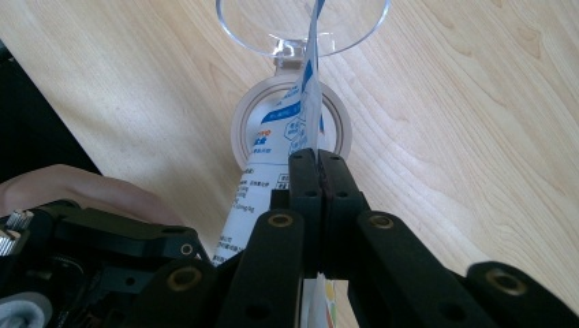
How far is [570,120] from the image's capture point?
31.1 centimetres

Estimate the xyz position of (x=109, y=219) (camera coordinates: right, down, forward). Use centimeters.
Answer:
(-8.0, 2.5, 13.2)

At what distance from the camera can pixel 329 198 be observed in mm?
82

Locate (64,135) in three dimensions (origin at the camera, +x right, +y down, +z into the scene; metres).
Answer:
(-0.235, -0.029, 0.309)

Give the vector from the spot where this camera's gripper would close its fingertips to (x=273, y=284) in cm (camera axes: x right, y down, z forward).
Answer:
(-1.2, 1.5, -5.9)

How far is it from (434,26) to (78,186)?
1.095ft

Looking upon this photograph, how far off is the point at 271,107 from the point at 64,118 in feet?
0.68

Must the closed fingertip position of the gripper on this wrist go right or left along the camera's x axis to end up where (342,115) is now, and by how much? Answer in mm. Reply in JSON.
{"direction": "right", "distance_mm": 26}

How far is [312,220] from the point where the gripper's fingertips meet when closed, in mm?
32

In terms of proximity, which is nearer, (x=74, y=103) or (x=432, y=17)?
(x=74, y=103)

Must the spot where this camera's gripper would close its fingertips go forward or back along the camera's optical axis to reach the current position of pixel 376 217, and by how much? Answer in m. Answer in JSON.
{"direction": "back", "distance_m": 0.036}

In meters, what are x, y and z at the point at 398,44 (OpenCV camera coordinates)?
(0.109, -0.119, 0.295)

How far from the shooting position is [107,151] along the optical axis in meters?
0.27

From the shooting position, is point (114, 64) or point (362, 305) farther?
point (114, 64)

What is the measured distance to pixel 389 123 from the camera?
294 mm

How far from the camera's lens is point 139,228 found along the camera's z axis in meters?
0.13

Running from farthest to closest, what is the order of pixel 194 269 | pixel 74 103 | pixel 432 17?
1. pixel 432 17
2. pixel 74 103
3. pixel 194 269

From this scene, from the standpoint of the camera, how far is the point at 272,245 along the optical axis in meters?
0.07

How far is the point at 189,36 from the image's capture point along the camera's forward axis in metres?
0.28

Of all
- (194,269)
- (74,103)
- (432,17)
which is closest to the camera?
(194,269)

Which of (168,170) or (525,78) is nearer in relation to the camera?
(168,170)

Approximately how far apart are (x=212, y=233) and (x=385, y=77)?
226mm

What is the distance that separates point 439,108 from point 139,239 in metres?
0.29

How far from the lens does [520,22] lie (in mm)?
306

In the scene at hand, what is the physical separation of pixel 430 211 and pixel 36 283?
302 mm

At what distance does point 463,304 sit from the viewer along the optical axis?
0.05 meters

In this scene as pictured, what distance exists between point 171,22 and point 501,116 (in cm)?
34.1
